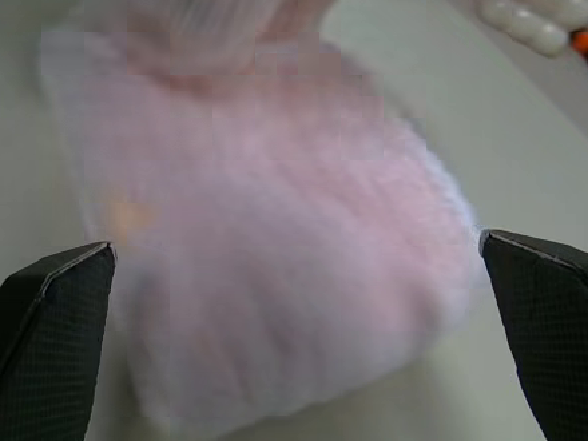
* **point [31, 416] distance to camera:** 6.4 centimeters
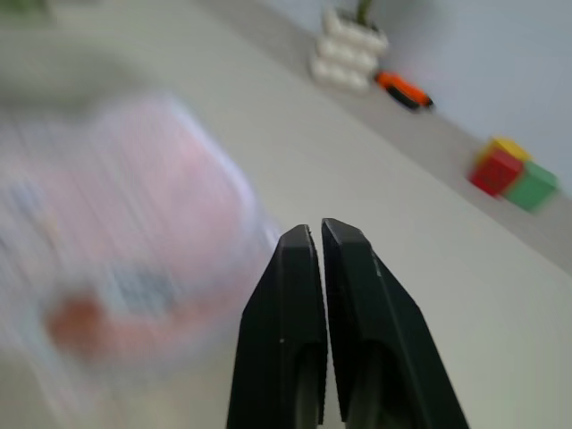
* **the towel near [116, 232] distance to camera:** 19.5 centimeters
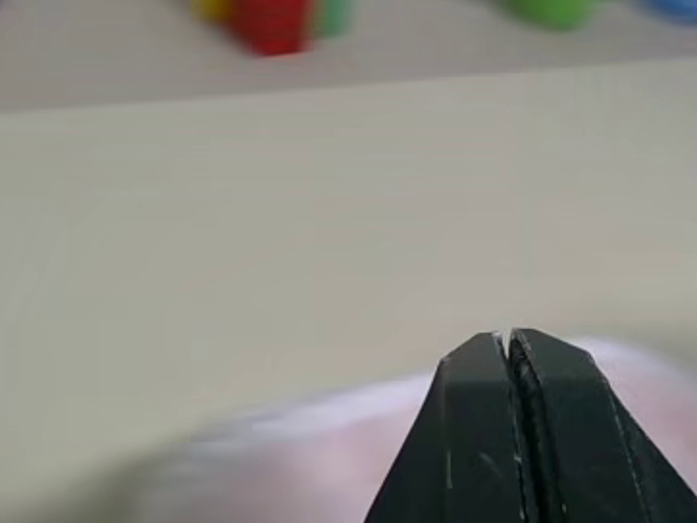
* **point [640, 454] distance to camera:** 6.7 centimeters
